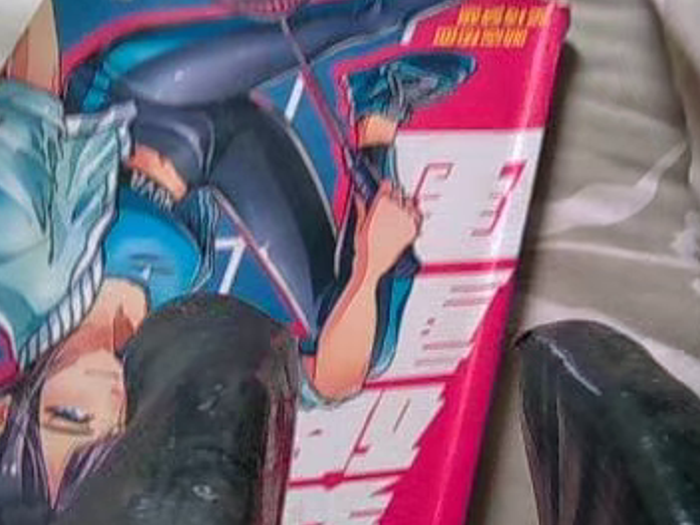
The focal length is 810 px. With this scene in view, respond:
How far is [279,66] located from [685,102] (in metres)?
0.12

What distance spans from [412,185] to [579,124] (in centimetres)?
6.4

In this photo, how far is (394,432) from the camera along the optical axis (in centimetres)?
19.0

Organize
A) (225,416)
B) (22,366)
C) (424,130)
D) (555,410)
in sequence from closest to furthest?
(225,416) → (555,410) → (22,366) → (424,130)

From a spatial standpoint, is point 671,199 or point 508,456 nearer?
point 508,456

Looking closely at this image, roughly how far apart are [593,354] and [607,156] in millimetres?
170

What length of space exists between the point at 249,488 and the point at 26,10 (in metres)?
0.24

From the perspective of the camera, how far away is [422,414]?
0.631 feet

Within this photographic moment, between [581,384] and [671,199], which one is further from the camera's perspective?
[671,199]

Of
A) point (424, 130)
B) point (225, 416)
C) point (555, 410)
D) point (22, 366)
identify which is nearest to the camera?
point (225, 416)

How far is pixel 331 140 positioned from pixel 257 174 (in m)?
0.02

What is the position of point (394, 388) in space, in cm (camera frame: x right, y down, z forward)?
(1.0, 3.2, 19.6)

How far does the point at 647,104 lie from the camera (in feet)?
0.83

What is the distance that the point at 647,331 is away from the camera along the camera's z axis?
0.21 meters

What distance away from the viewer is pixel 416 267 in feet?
0.70

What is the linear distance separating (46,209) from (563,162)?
0.488ft

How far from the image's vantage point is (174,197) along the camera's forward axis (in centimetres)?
21.2

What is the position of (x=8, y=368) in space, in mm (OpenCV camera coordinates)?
(-79, 25, 183)

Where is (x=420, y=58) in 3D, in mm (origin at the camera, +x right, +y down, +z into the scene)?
(21, -62, 246)

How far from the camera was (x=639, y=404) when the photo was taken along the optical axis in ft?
0.24

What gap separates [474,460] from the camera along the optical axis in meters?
0.19

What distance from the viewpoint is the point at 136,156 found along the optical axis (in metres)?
0.22

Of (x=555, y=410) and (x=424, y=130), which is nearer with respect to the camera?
(x=555, y=410)
